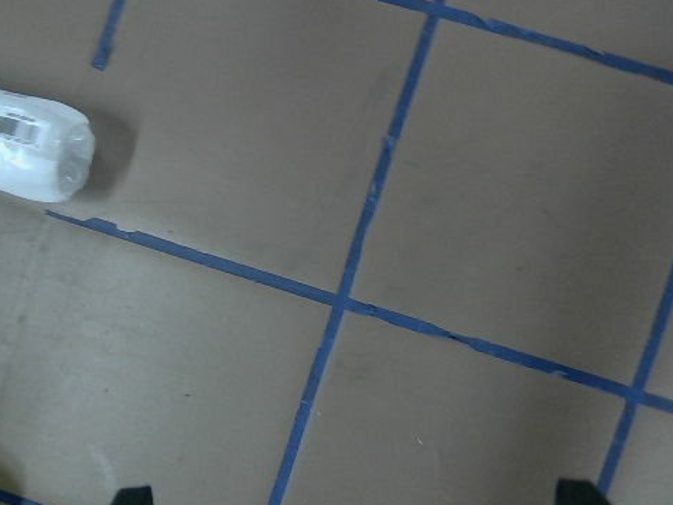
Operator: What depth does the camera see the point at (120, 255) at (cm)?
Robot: Roughly 52.1 centimetres
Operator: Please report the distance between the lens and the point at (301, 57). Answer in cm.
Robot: Roughly 51.4 centimetres
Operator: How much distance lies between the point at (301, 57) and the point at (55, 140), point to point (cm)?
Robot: Roughly 19.6 centimetres
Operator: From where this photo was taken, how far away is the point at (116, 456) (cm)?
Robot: Roughly 52.3 centimetres
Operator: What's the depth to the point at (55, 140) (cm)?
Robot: Roughly 45.4 centimetres
